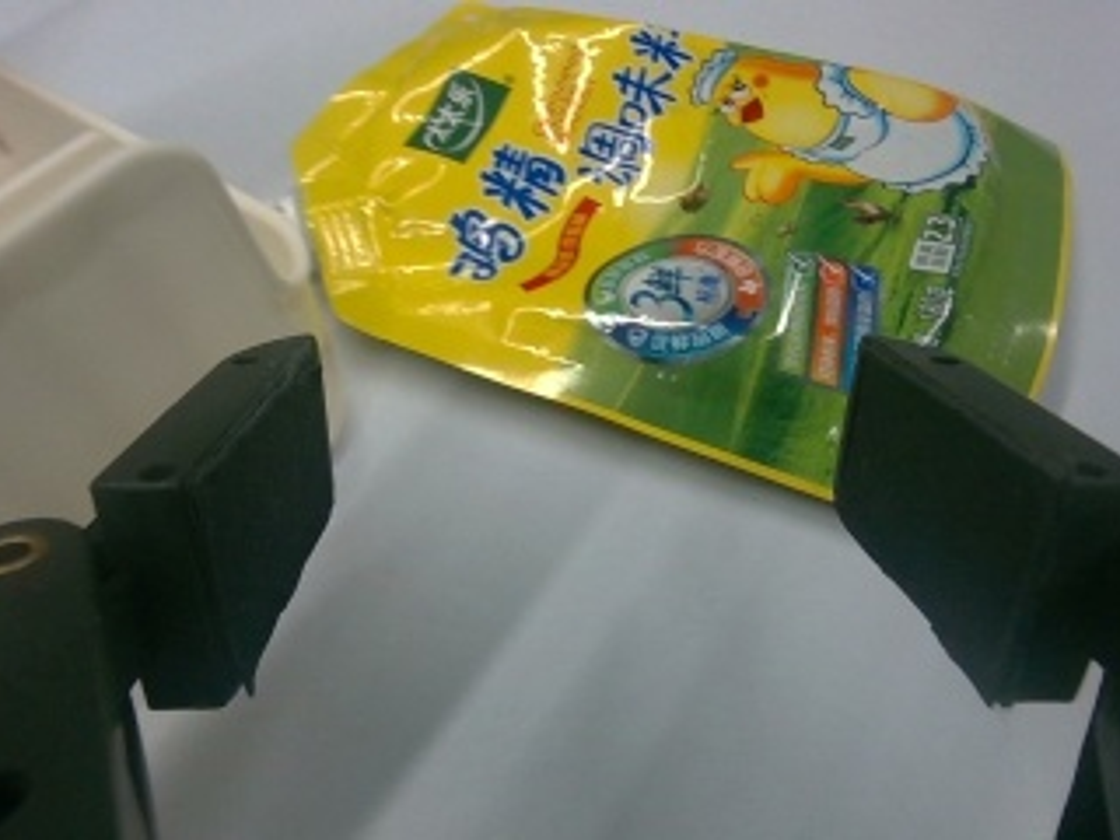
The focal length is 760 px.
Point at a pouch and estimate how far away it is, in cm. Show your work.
Position in the image: (673, 225)
Opposite edges: (330, 99), (1053, 354)
Apparent size = sqrt((1053 - 330)**2 + (354 - 99)**2) = 767 px
Real size ~ 20.4 cm
Depth = focal length * real size / apparent size = 760 * 20.4 / 767 = 20.2 cm
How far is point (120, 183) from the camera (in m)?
0.10
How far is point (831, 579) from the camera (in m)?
0.15
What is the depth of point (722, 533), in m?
0.16
